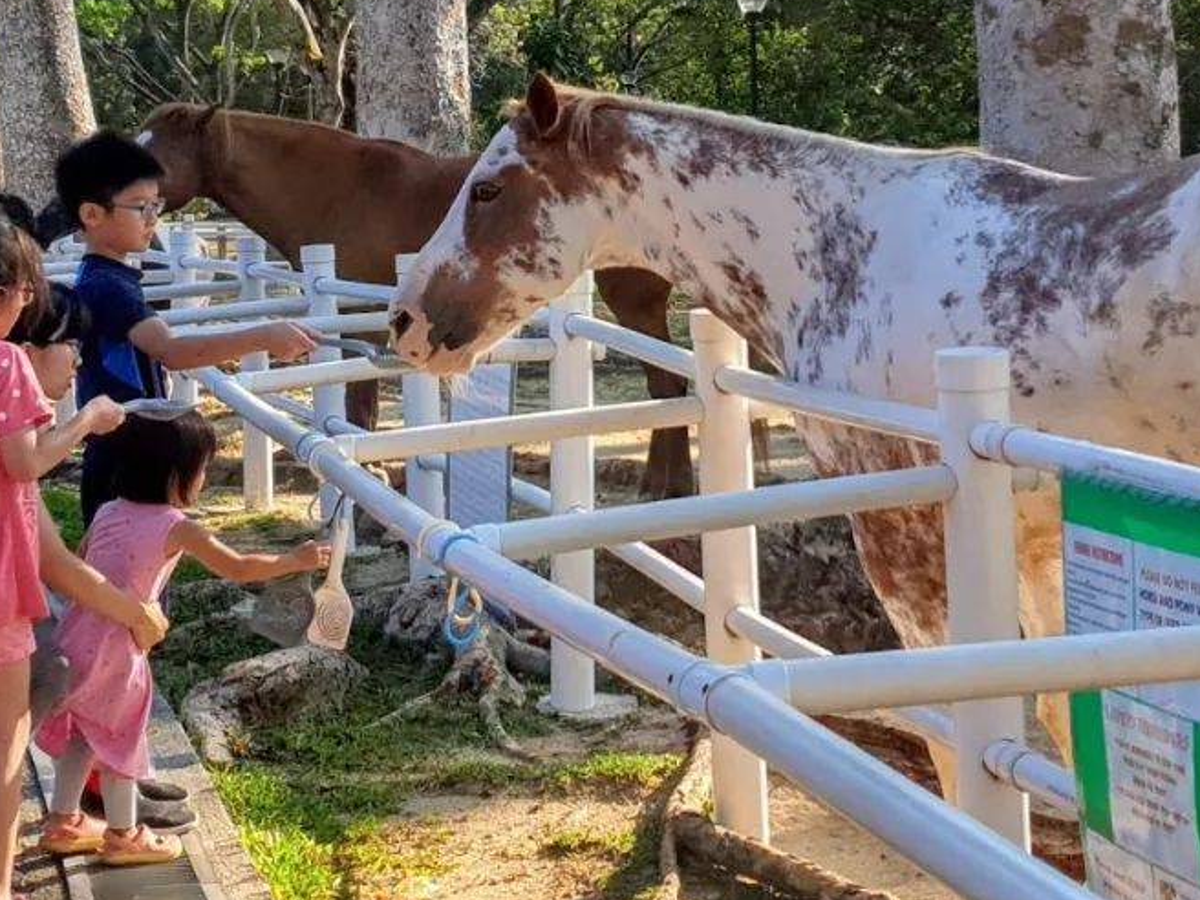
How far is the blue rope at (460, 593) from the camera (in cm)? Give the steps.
Endpoints: (462, 531), (461, 656)
Actual span: about 23.4 cm
Apparent span = sqrt((462 - 461)^2 + (656 - 531)^2) = 125 px
Focal length: about 1860 px
Depth = focal length * actual span / apparent span = 1860 * 23.4 / 125 = 348.2 cm
